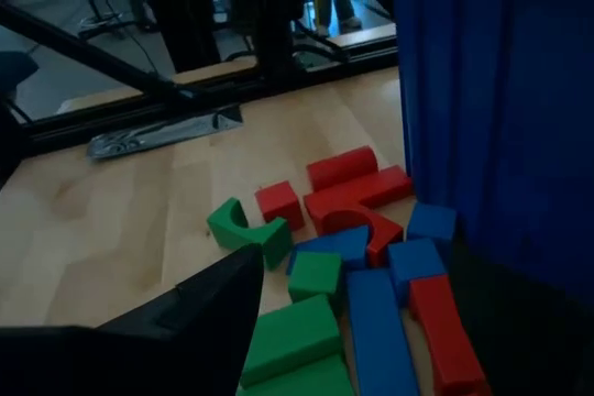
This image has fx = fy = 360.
Sliding a ruler held flat across the picture from its top edge downward, which of the longer green brick near (295, 334) or the red block near (278, 201) does the ruler reach first?
the red block
If they were exactly equal in size, which would fill less of the frame: the red block near (278, 201) or the longer green brick near (295, 334)?
the red block
If the red block near (278, 201) were moved farther out on its current side of the gripper, which way would it go in the image, left or right?
left
If you crop this photo from the top edge downward, is the long blue block near (347, 242) the last of the two to be cut away, compared with the longer green brick near (295, 334)?
no
